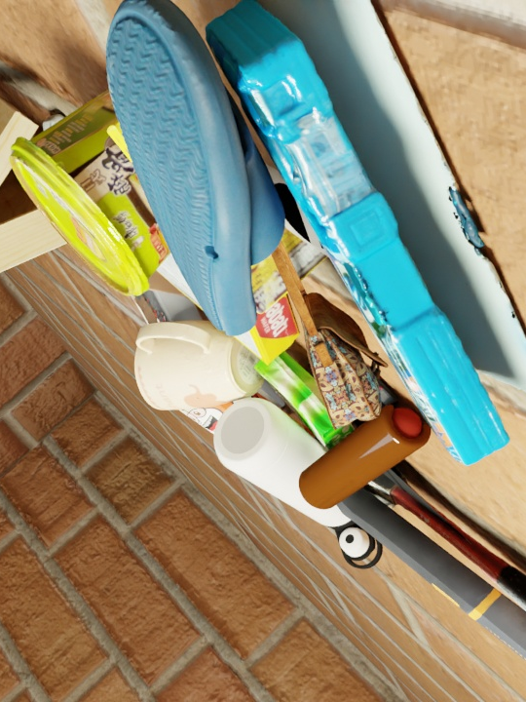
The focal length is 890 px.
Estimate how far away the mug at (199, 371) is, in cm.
81.6
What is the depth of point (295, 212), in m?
0.507
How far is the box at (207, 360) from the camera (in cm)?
94.6
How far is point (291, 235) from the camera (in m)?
0.544
